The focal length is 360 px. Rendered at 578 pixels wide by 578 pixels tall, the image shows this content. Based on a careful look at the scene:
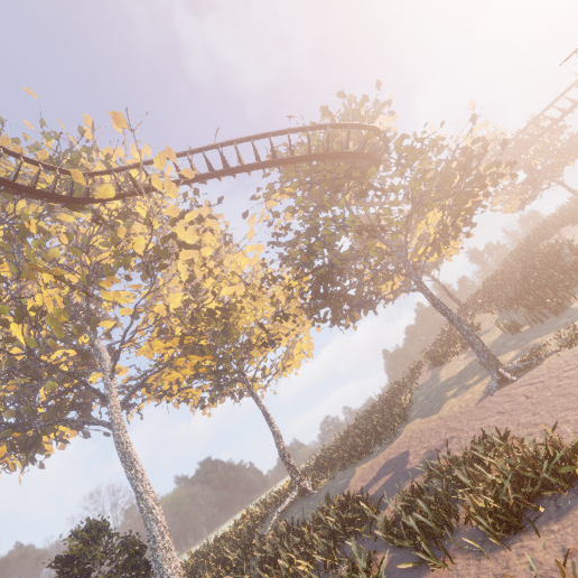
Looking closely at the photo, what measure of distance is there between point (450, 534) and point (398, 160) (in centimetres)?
1551

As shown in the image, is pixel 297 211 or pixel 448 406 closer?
pixel 448 406

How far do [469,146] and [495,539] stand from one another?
67.0ft

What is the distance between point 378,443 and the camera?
23.3 m

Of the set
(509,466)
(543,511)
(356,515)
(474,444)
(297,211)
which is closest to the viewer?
(543,511)

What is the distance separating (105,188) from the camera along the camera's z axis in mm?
18158

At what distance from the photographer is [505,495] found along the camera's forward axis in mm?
9266

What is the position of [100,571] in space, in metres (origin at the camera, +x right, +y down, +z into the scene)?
(-9.47, 14.11, 17.42)

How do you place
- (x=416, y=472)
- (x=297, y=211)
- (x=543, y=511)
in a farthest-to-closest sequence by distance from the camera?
(x=297, y=211) → (x=416, y=472) → (x=543, y=511)

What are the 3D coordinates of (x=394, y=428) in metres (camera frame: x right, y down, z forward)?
(6.81, 9.05, 23.76)

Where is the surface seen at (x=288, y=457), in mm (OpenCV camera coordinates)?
(-121, 12291, 26234)

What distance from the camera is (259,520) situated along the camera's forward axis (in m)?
24.9

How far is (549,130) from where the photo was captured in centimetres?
3421

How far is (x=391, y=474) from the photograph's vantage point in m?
17.8

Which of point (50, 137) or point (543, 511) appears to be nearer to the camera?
point (543, 511)

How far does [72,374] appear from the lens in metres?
20.5

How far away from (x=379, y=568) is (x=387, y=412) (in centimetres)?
1930

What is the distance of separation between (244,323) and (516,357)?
17.3 meters

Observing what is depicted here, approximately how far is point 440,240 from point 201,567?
1005 inches

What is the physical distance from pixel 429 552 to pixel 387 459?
38.5 feet

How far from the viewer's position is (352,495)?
692 inches

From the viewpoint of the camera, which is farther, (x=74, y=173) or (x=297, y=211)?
(x=297, y=211)

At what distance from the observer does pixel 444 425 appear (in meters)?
19.1
